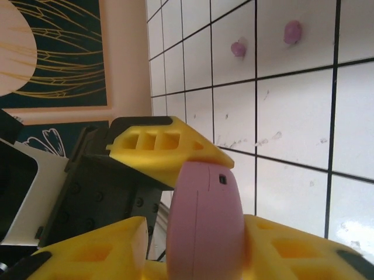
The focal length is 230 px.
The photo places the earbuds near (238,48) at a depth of 305 mm.
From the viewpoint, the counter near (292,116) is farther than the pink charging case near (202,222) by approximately 181 mm.
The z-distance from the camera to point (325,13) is 211 mm.
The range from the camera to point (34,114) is 598 mm.
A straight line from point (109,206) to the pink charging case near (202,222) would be 83 mm long.
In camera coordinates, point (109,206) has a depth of 138 mm.
